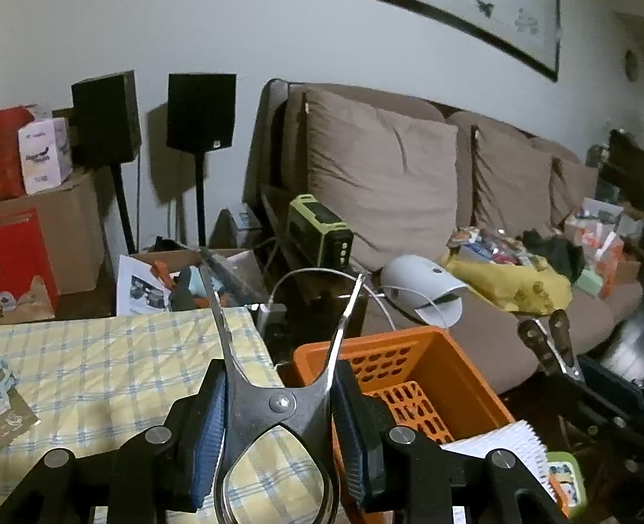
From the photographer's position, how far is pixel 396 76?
1.172m

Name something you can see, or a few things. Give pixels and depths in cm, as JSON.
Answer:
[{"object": "orange basket", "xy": [427, 363], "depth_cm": 49.0}, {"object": "checked tabletop", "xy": [86, 369], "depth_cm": 29.8}, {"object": "metal clip", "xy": [276, 459], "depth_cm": 25.3}]

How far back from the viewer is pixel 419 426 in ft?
1.384

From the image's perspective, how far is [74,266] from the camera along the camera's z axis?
650mm

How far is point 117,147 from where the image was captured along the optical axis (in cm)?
67.5

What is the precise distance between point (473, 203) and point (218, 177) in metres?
0.927

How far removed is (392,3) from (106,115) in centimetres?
107.4

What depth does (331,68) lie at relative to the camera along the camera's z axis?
1.073 m

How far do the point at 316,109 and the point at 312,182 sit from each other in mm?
215

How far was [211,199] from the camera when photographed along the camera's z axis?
113.0cm

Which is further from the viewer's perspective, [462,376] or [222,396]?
[462,376]

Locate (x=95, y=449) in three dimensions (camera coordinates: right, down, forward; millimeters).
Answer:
(-193, 164, 221)

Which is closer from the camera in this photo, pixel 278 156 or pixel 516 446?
pixel 516 446

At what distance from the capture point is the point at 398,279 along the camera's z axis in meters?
0.814

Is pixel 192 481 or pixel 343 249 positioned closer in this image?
pixel 192 481

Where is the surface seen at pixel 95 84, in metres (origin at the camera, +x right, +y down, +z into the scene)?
(-0.487, -0.410, 0.577)

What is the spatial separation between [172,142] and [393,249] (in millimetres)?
686

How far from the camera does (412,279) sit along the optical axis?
783mm
